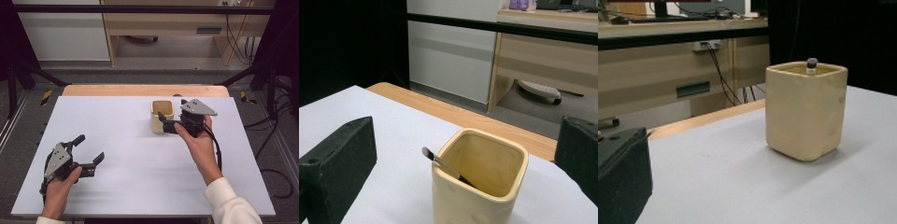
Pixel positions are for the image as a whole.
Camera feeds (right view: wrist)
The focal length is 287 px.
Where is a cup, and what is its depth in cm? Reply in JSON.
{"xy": [806, 108], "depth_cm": 32.2}
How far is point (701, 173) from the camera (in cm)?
33.8
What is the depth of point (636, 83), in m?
1.43
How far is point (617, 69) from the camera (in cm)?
134.5
